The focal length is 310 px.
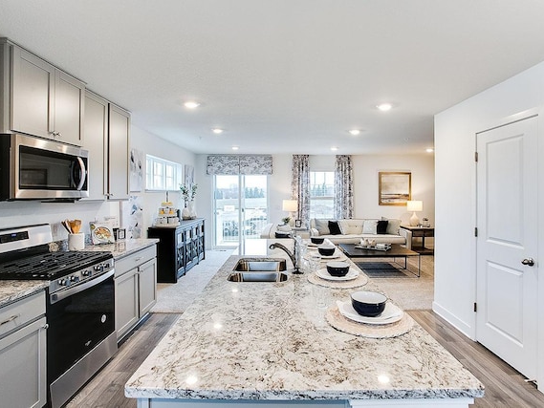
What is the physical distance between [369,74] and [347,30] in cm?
76

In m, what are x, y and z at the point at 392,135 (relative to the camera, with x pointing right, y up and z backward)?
(1.99, 1.14, -5.20)

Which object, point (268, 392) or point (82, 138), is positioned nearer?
point (268, 392)

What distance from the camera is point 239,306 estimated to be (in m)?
1.45

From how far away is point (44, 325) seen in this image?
6.15 ft

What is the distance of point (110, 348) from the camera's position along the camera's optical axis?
264cm

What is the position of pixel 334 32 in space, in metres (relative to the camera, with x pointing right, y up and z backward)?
(0.37, 1.02, -1.89)

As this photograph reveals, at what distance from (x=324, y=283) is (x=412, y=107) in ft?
8.57

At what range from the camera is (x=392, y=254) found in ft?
18.0

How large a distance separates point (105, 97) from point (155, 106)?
50cm

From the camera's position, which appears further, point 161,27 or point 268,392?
point 161,27

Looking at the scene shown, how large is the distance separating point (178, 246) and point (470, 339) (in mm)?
4081

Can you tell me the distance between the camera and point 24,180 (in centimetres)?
206

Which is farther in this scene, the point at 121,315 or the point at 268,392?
the point at 121,315

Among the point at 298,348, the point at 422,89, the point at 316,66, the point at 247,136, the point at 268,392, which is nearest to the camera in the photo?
the point at 268,392

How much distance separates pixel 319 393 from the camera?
822mm

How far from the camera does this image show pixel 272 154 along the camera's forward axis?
25.7 ft

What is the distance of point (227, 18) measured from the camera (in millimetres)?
1740

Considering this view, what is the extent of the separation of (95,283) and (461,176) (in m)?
3.58

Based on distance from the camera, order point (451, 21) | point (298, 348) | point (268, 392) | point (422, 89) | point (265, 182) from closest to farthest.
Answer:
point (268, 392)
point (298, 348)
point (451, 21)
point (422, 89)
point (265, 182)

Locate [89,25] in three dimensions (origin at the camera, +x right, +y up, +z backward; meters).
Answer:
(-1.05, 1.03, -1.80)

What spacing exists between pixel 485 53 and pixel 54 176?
3.22m

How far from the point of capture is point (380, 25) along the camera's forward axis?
1798 mm
